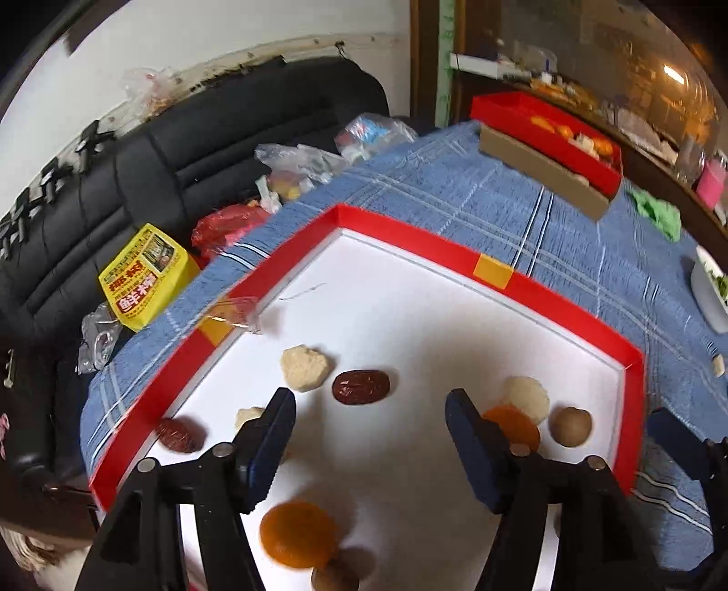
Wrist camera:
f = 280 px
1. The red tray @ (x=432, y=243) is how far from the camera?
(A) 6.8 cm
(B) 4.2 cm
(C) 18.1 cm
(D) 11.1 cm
C
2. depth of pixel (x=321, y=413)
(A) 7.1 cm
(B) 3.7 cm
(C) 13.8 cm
C
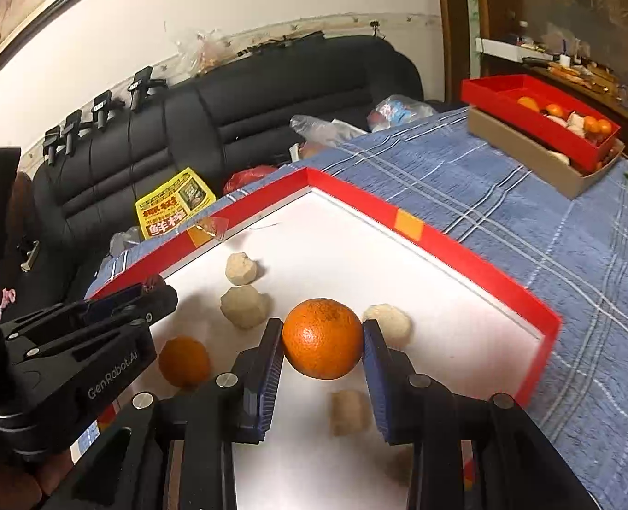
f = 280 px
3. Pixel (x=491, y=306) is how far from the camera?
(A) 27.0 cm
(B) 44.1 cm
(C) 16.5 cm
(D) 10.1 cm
C
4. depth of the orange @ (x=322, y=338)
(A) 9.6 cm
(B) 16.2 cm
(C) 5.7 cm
A
